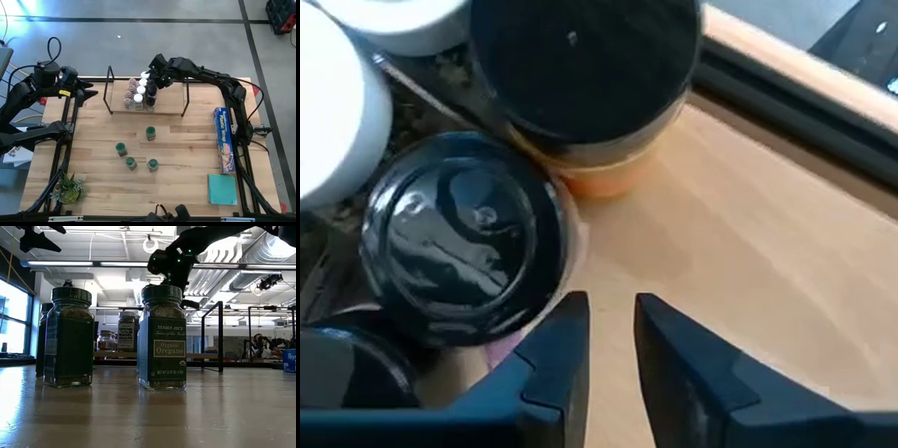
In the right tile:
For a two-finger grasp, how wide is the black lid @ <469, 250>? Round it.
=> 0.04 meters.
